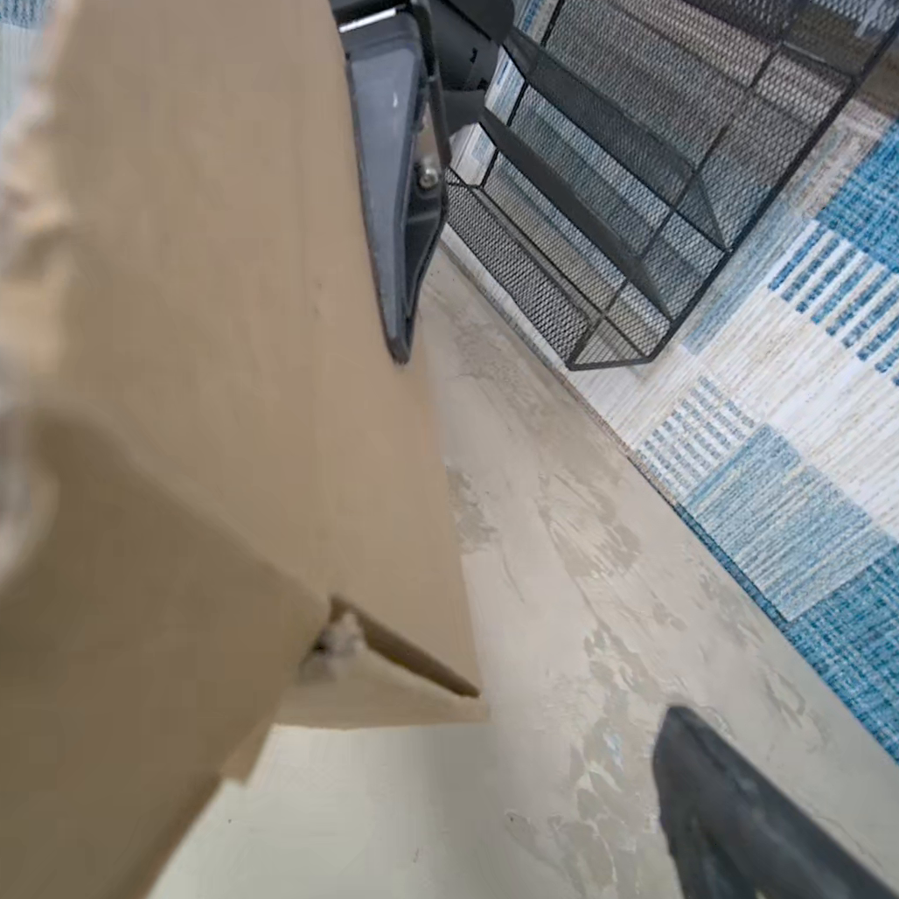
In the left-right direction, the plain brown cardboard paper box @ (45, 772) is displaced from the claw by 2.1cm left.
